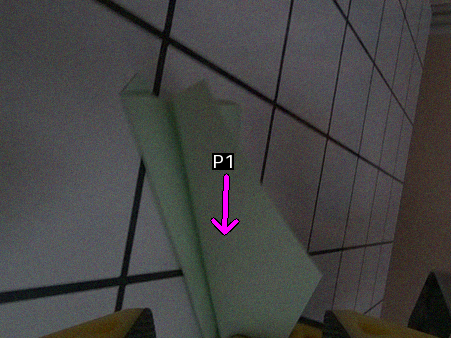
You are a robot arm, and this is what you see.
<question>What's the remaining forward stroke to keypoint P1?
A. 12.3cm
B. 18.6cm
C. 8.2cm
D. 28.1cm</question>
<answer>C.</answer>
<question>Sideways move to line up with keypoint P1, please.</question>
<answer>left by 0.6cm</answer>
